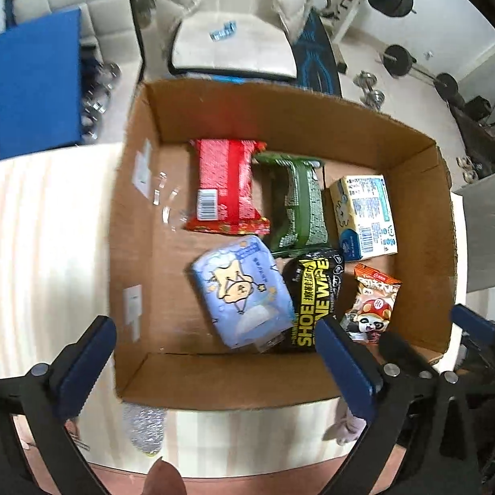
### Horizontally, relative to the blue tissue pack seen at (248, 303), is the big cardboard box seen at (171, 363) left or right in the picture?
Left.

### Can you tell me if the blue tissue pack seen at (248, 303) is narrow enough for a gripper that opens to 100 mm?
Yep.

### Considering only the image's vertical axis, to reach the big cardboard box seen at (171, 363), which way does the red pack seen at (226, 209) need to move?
Down.

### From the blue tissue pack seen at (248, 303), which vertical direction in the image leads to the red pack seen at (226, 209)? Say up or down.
Up.

